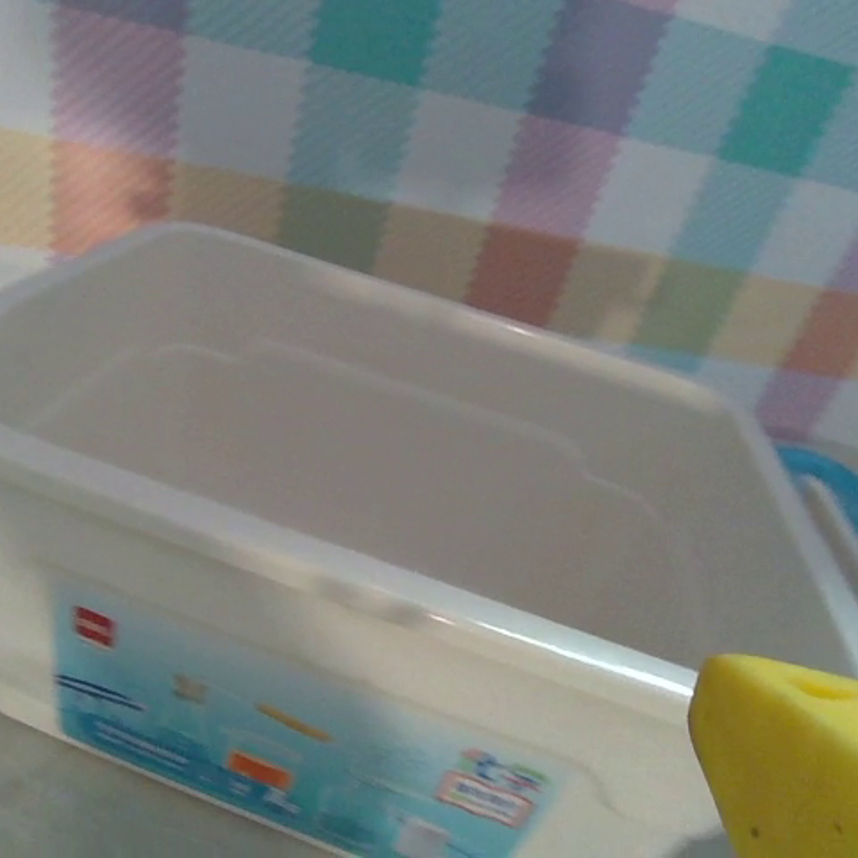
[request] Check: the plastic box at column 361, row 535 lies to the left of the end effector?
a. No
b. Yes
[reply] a
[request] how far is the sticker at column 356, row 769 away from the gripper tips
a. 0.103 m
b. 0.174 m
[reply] b
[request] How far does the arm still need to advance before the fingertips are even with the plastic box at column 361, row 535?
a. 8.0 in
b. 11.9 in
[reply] b
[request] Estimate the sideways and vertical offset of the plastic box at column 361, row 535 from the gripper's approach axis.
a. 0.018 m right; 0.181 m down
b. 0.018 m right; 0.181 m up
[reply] a
